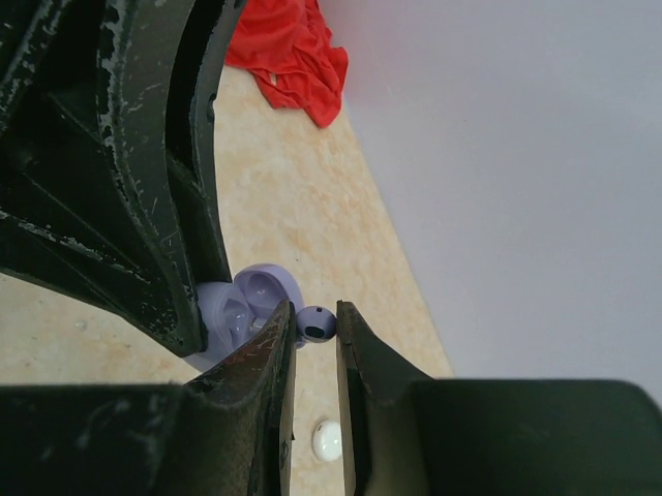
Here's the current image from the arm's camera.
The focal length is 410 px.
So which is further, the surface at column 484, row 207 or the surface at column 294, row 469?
the surface at column 484, row 207
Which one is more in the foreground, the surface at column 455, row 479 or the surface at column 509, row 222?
the surface at column 455, row 479
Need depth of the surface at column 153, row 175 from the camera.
10 cm
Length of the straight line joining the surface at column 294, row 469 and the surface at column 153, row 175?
48 cm
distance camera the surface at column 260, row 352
9 cm
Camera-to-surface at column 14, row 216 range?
10 cm
